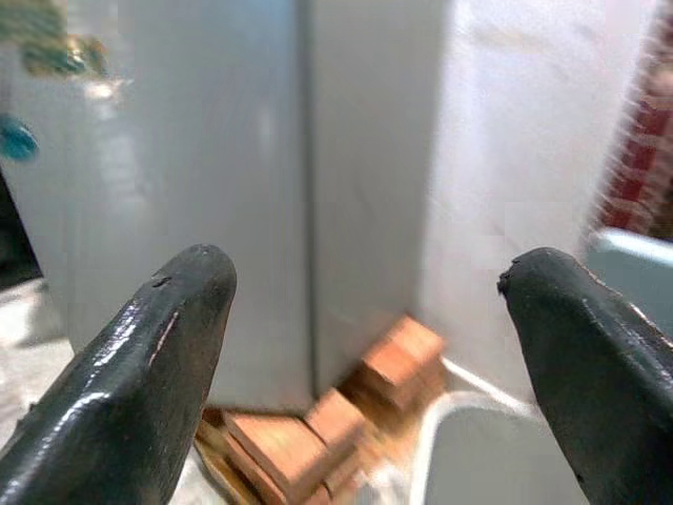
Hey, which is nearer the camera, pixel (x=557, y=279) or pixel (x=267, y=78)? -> Pixel (x=557, y=279).
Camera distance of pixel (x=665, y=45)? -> ~21.0 inches.
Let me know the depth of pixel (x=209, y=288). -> ~3.2 inches.
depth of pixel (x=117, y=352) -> ~2.4 inches.
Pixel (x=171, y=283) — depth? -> ~3.0 inches.
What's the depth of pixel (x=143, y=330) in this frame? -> ~2.6 inches.
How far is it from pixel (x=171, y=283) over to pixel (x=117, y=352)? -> ~0.7 inches.
